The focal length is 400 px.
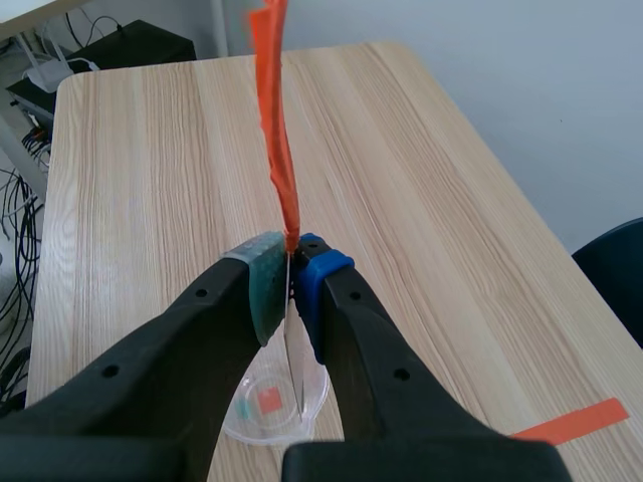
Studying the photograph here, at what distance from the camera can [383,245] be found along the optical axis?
0.474 m

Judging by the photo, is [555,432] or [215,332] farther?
[555,432]

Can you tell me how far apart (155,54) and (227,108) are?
26.92 inches

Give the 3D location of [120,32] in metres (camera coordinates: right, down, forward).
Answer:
(-0.618, -0.614, 1.154)

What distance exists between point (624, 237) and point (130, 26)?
4.434ft

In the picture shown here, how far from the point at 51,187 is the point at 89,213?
7.4 centimetres

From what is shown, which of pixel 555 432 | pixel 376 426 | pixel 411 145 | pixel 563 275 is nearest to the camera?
pixel 376 426

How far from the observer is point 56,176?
504 millimetres

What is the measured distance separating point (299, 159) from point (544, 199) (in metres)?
0.674

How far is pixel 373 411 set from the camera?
0.202 feet

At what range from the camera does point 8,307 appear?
3.485ft

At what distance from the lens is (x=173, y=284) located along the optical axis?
427 mm

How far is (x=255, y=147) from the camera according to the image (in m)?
0.555

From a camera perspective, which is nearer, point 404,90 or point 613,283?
point 613,283

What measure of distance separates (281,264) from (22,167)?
0.954 meters

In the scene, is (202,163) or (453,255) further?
(202,163)

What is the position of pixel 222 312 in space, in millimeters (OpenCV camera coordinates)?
(-23, 16, 88)

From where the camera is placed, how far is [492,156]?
57.7 cm

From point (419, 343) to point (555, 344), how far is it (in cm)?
14.7

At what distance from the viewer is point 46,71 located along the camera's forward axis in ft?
3.243

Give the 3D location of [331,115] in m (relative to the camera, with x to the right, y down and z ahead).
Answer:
(0.005, -0.189, 0.604)

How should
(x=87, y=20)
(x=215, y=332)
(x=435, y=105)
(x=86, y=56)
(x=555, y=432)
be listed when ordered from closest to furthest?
(x=215, y=332) → (x=555, y=432) → (x=435, y=105) → (x=86, y=56) → (x=87, y=20)

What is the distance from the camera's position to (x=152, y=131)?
1.840 ft
